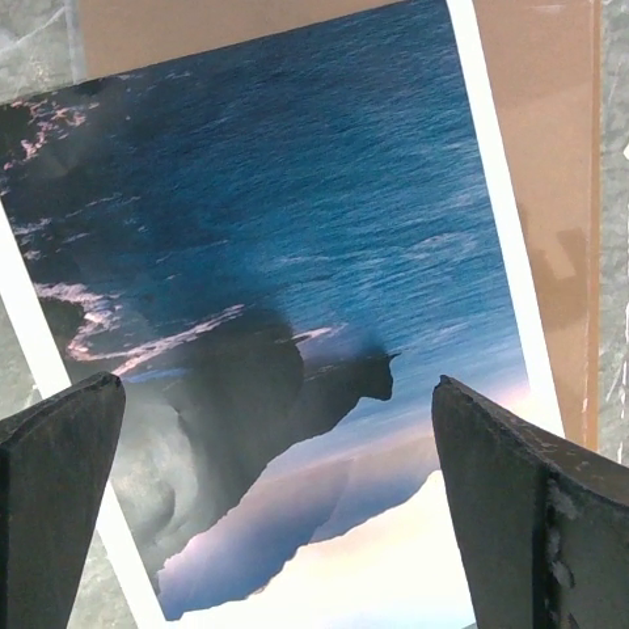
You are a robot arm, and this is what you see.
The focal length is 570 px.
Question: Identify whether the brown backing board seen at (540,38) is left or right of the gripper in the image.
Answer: right

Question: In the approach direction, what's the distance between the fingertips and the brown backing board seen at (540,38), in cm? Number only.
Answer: 26.4

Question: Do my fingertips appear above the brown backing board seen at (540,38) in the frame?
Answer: no

